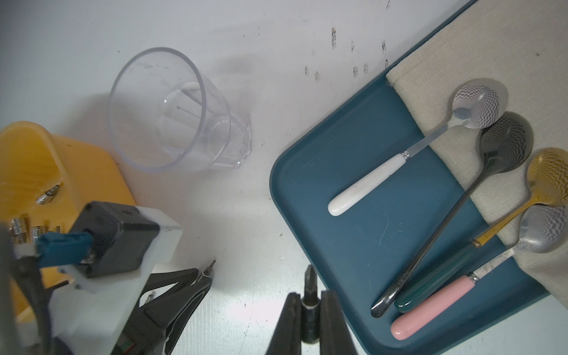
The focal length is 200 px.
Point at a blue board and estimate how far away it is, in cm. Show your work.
Location: (359, 247)
Edge pixels: (326, 286), (460, 186)
Span in the image = sqrt((460 - 326)^2 + (286 - 186)^2) = 167 px
Actual span: about 15.4 cm
Depth = focal length * actual span / span in the image = 200 * 15.4 / 167 = 18.4 cm
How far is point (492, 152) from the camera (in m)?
0.168
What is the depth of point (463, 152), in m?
0.177
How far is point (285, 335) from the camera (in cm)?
6.4
